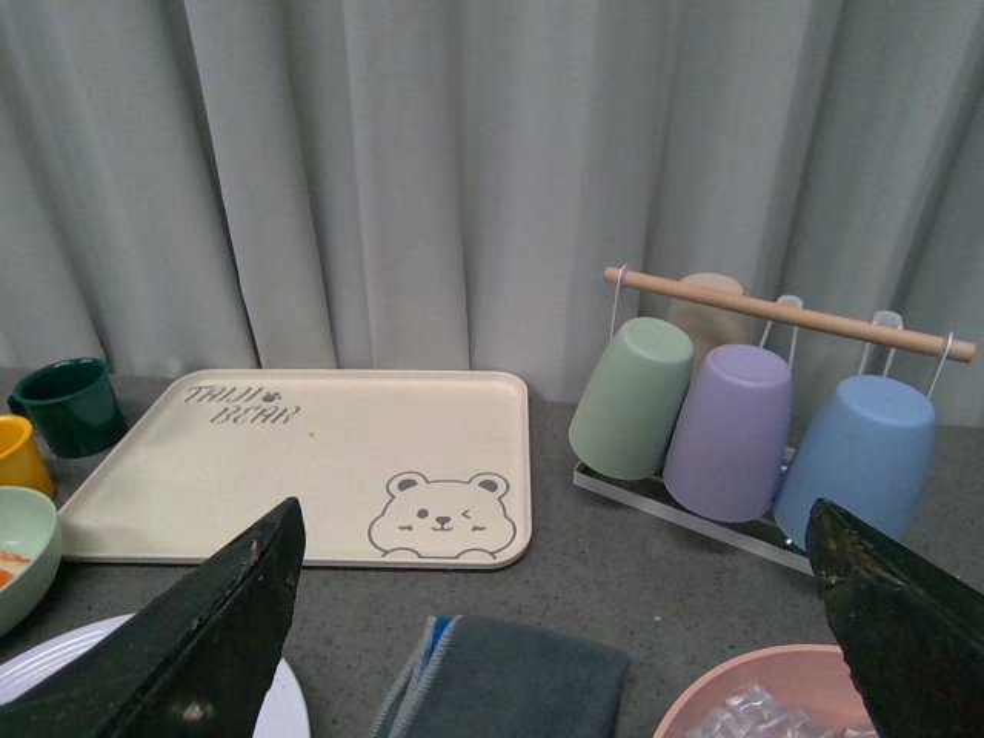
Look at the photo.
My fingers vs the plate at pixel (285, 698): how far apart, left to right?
Left by 12.2 cm.
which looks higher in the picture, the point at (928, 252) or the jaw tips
The point at (928, 252).
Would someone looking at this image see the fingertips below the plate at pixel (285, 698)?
No.
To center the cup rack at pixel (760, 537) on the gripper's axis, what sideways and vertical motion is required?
Right by 19.0 cm, down by 26.1 cm.
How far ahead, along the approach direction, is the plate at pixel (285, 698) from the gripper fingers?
12.3 cm.
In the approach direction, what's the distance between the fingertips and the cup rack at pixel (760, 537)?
25.7 cm.
